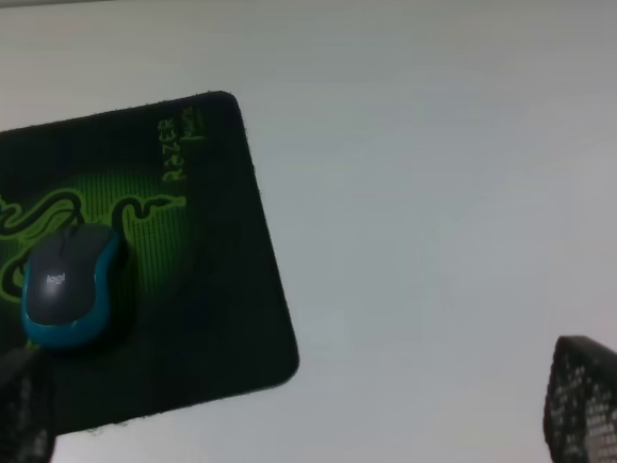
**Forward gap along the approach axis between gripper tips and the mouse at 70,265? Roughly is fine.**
0.26 metres

